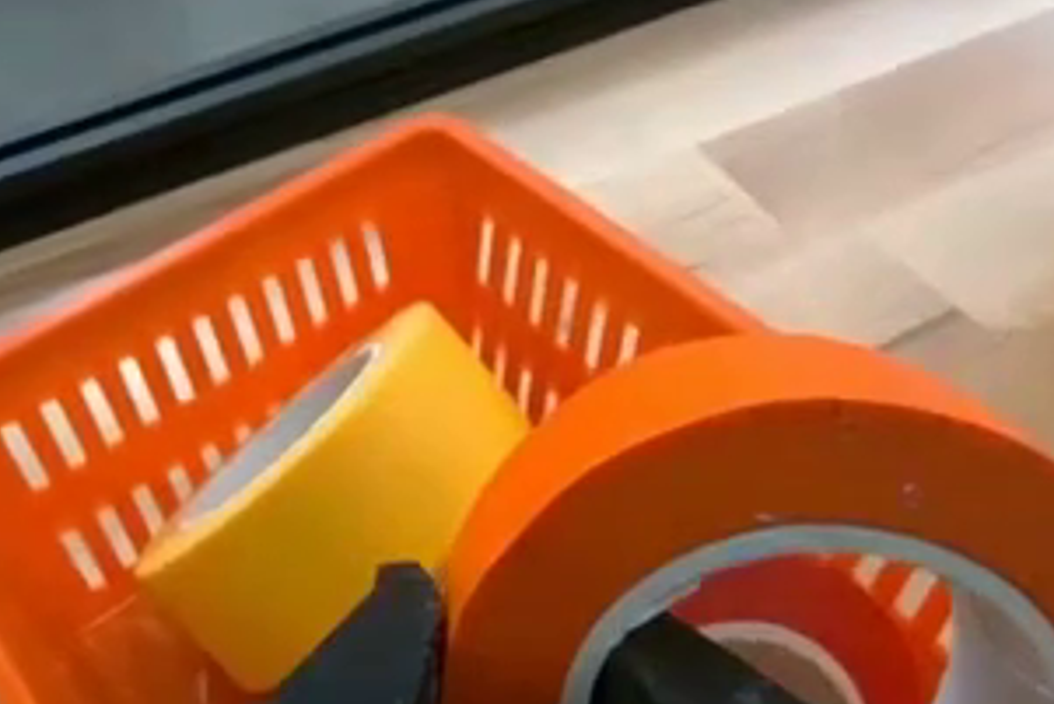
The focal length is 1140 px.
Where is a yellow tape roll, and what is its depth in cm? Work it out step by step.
Position in the image: (341, 495)
Edges: (197, 639), (484, 372)
Apparent span = √((484 − 197)² + (639 − 372)²) = 392 px
True span ≈ 5.8 cm
Depth = focal length × true span ÷ apparent span = 1140 × 5.8 ÷ 392 = 16.9 cm
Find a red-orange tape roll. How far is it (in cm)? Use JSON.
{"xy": [768, 446], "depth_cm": 8.4}
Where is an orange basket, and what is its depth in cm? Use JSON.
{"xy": [54, 443], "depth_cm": 18.6}
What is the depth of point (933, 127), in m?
0.281
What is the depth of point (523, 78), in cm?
31.0
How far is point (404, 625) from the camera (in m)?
0.093
